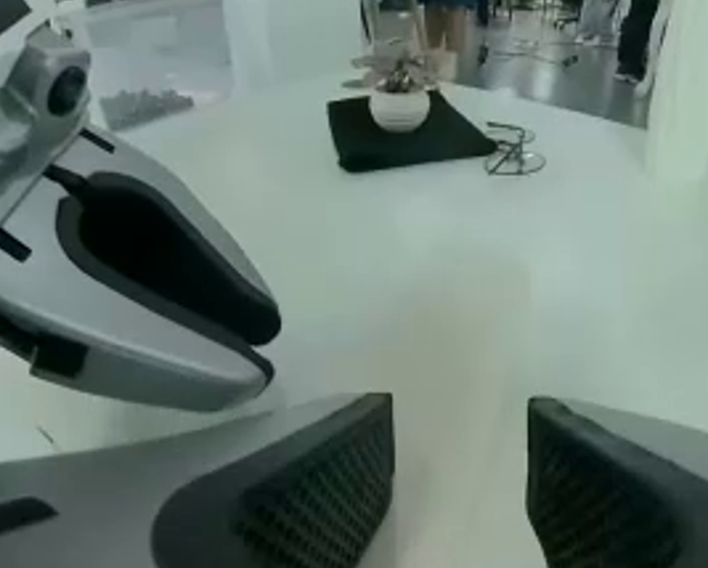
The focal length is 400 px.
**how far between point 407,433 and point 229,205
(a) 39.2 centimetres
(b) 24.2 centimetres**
(b) 24.2 centimetres

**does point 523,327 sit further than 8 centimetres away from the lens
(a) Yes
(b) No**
(a) Yes

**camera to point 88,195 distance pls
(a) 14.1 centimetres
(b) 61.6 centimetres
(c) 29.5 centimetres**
(a) 14.1 centimetres

